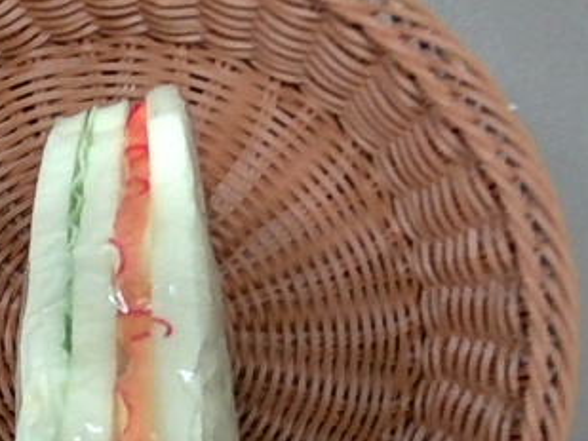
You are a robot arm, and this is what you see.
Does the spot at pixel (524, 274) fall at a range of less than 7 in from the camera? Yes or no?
no
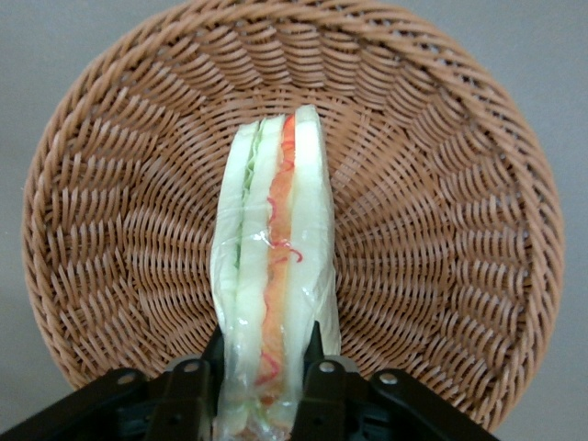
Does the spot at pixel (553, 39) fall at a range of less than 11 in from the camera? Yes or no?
yes
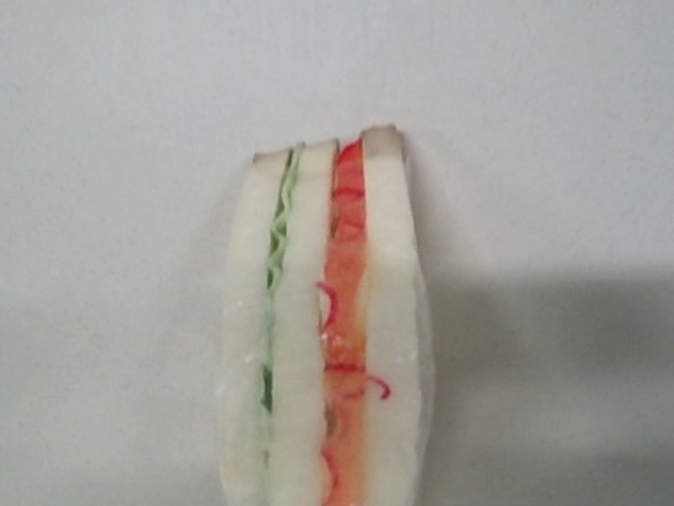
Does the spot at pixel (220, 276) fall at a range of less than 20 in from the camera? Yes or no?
yes
